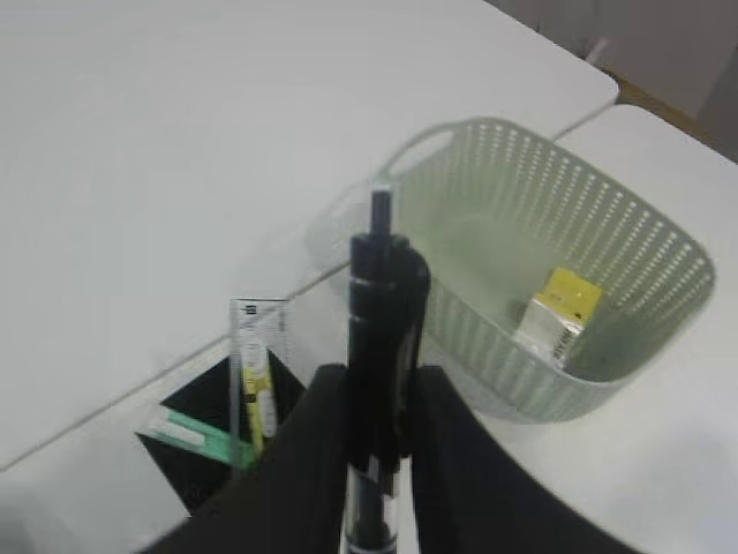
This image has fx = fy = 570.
### Give me the depth of the ruler @ (255, 369). Round it.
12 inches

### How far do you reckon the spot at pixel (302, 414) is from the ruler @ (255, 369)? Round it.
8 inches

### Which is farther out, the black pen @ (379, 347) or the spot at pixel (294, 262)?
the spot at pixel (294, 262)

### Looking at this photo, what's the depth of the spot at pixel (474, 126)? Round it.
17 inches

### What's the distance to the spot at pixel (507, 399) from the camera position? Round it.
15 inches

### Taking depth into account, what's the distance between the spot at pixel (507, 399) and the spot at pixel (385, 395)? Round it.
11 inches

### I want to know how far the spot at pixel (499, 361) is from the camera. Round it.
14 inches

